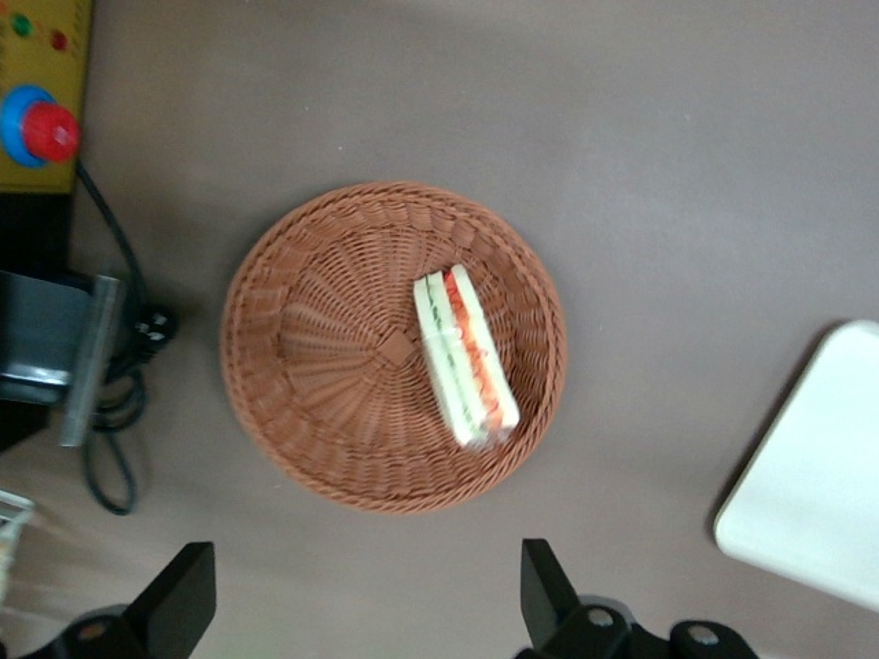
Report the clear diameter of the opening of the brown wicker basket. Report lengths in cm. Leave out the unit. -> 27.2
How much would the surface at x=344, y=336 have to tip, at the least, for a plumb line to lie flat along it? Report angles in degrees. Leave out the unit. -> 86
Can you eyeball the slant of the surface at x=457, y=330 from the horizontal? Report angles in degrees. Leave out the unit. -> 40
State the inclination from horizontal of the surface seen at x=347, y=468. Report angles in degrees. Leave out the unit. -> 55
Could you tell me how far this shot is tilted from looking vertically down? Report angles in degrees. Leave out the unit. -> 14
